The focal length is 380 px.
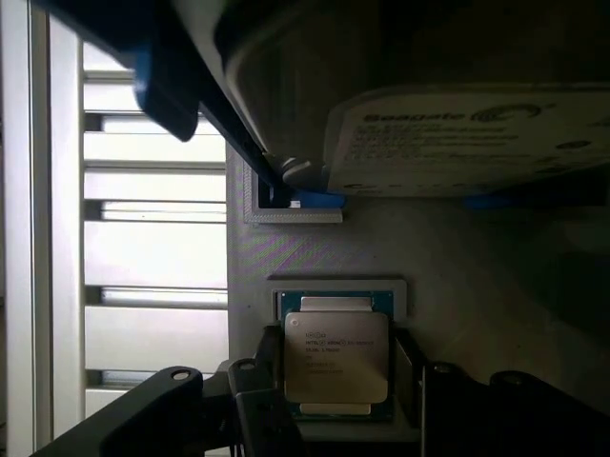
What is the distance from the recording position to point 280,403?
0.277ft

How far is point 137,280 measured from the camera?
0.172 metres

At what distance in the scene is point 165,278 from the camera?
17.1 centimetres

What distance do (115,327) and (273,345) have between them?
88 millimetres

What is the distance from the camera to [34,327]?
173 millimetres

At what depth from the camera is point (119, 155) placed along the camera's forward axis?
0.558ft

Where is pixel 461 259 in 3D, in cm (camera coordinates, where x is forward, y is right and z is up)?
(16.0, 6.7, -1.1)

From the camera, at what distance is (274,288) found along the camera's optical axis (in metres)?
0.152

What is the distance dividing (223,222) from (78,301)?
0.078 meters

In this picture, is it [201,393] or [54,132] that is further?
[54,132]

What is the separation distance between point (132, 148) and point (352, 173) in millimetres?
119

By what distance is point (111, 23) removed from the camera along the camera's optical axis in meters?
0.029

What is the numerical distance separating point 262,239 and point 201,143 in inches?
2.03

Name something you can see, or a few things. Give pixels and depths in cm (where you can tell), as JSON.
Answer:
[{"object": "hard drive", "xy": [467, 138]}, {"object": "cpu", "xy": [336, 358], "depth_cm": 14.6}, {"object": "blue rail", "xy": [162, 90], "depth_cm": 3.5}]

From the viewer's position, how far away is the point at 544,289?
0.159 meters

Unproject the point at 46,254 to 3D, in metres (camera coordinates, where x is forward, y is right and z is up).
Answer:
(0.175, -0.122, -0.010)

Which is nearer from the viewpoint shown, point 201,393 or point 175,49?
point 175,49

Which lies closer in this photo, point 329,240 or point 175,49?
point 175,49
